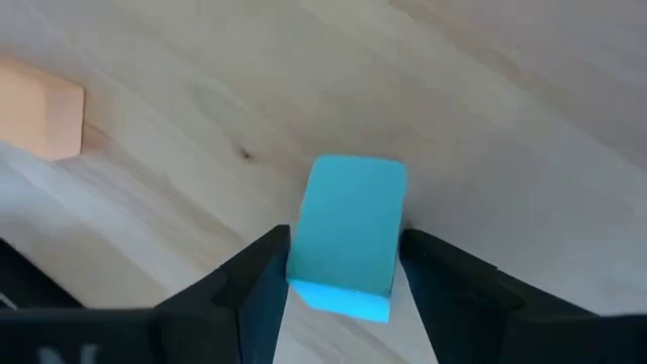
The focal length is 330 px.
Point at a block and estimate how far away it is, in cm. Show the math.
Pixel: (342, 257)
Endpoints: (296, 229), (398, 242)
Size in the image = √((398 - 296)² + (242 - 229)²) = 103 px
Actual size ≈ 2.8 cm
Depth = focal length × actual size / size in the image = 330 × 2.8 / 103 = 9.0 cm
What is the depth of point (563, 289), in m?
0.091
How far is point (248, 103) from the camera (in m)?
0.101
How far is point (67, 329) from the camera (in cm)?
3.4
